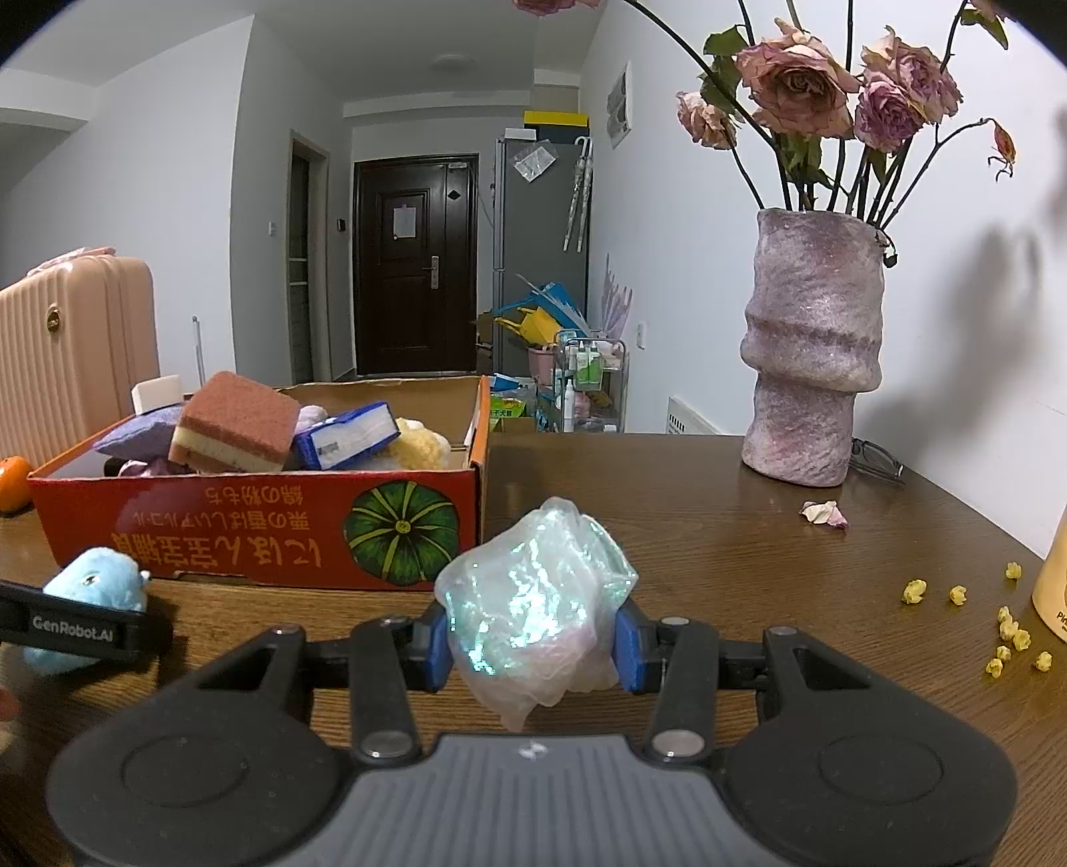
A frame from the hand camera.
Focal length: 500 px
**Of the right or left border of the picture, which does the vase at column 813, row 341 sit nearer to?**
right

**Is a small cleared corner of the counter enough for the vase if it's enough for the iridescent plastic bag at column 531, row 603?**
no

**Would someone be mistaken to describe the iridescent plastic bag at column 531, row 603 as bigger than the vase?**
yes

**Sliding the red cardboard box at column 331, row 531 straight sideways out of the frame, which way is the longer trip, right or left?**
right

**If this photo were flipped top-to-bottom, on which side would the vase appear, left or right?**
right

